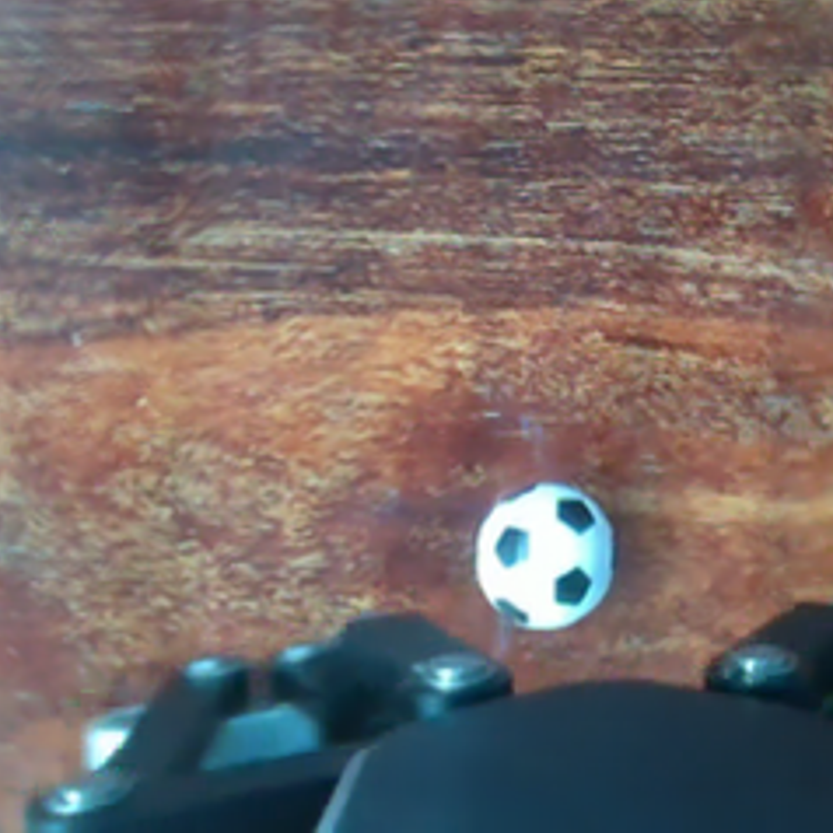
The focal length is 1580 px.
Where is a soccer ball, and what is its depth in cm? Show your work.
Pixel: (544, 533)
Opposite edges: (544, 484), (544, 628)
Size in the image = 628 − 484 = 144 px
Physical size ≈ 3.5 cm
Distance from the camera = focal length × physical size ÷ size in the image = 1580 × 3.5 ÷ 144 = 38.4 cm
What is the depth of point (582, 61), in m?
0.427
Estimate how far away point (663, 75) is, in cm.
42.8
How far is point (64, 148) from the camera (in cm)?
42.3
